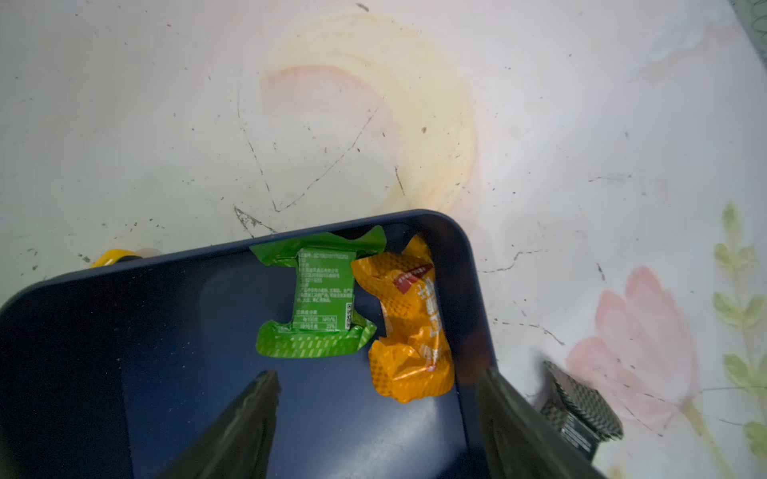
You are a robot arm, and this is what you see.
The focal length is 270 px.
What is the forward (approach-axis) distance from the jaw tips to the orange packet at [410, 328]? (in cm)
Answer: 5.0
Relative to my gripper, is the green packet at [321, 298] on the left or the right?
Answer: left
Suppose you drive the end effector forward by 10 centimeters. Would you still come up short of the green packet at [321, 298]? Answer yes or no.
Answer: no
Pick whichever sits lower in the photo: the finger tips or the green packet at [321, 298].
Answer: the finger tips
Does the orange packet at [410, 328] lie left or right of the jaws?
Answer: right
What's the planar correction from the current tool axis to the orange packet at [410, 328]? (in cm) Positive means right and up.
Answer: (1.8, -2.5)
